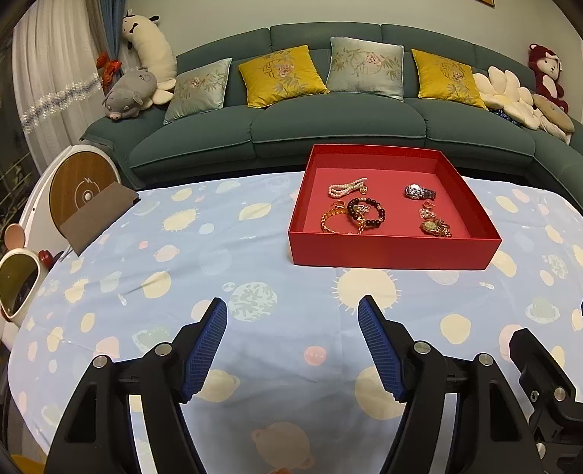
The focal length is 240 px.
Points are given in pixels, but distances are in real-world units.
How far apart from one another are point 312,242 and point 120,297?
265 mm

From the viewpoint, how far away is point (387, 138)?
79.3cm

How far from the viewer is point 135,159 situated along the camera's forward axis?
0.985 m

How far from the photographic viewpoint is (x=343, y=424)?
0.136m

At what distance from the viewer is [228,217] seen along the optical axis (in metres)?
0.353

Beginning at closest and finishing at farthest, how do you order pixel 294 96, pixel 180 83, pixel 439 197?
pixel 439 197, pixel 294 96, pixel 180 83

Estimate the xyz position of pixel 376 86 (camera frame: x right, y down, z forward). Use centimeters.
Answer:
(43.4, -77.5, 97.8)

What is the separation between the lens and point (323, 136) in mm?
827

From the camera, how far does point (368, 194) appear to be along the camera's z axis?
13.79 inches

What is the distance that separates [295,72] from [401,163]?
980 millimetres

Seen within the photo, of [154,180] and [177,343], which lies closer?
[177,343]

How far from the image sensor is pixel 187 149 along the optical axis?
3.037 feet

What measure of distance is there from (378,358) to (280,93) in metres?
1.229

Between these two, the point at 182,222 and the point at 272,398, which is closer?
the point at 272,398

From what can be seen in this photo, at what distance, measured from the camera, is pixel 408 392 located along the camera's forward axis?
5.6 cm

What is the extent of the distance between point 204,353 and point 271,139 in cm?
89.5

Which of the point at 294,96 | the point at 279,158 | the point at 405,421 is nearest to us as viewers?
the point at 405,421

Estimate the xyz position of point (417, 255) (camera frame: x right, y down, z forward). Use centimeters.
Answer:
(13.0, 1.9, 22.0)

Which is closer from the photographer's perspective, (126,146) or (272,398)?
(272,398)

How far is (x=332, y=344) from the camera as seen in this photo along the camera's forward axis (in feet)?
0.625

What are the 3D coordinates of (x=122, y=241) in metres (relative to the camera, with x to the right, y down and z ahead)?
(-0.308, 0.006, 0.353)

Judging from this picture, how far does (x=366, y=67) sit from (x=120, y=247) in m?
1.280

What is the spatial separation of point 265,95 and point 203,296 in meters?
1.120
